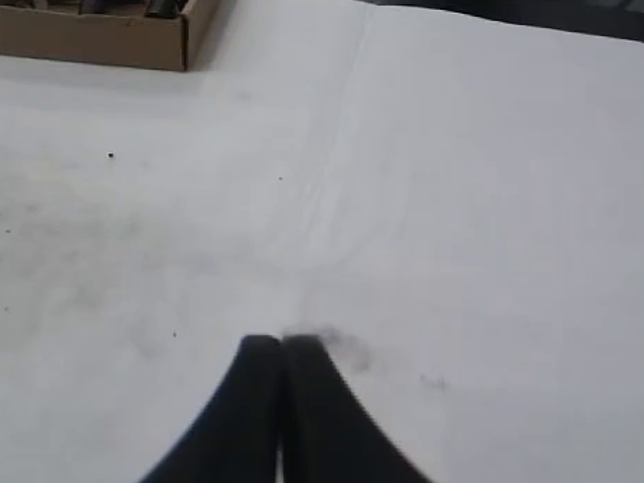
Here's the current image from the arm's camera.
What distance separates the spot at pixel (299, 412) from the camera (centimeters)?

9.3

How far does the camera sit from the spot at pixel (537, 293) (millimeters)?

329

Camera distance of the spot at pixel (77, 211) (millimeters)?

342

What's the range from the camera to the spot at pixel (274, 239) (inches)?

13.4

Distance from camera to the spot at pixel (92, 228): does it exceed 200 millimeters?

Yes

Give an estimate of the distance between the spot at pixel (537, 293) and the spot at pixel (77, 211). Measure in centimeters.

22.8

